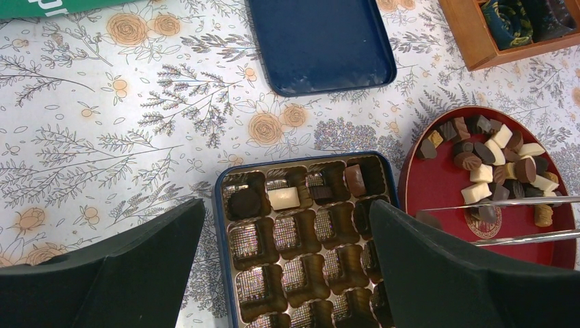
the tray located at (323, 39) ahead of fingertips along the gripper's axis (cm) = 29.7
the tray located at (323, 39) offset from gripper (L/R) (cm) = 4.4 to the right
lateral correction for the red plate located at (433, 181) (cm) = 19.4 to the right
